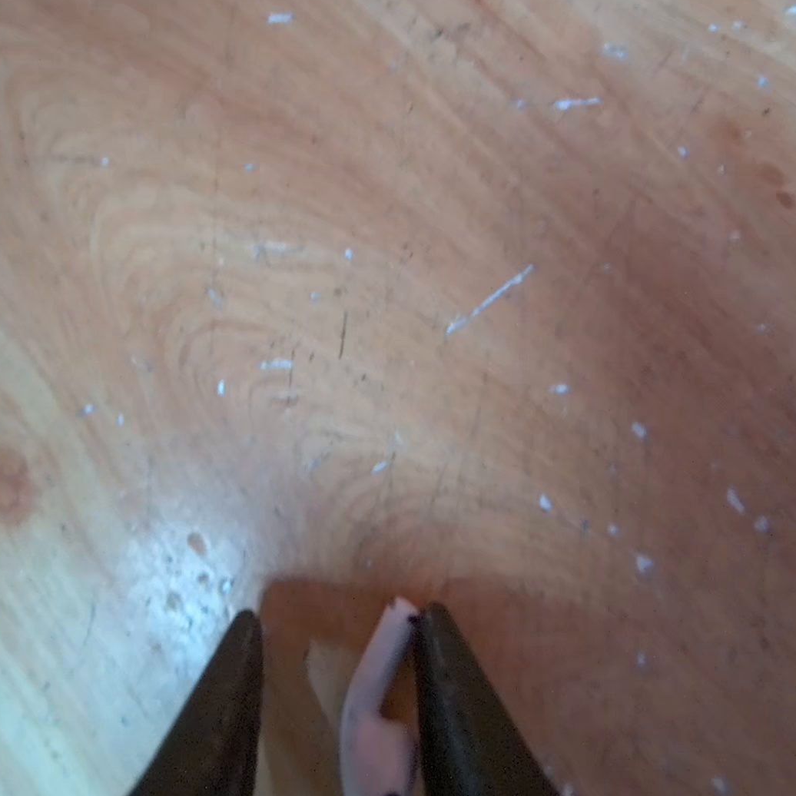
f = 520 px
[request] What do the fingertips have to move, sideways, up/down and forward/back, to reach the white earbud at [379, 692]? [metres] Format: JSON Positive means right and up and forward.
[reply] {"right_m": 0.008, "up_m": -0.011, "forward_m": -0.003}
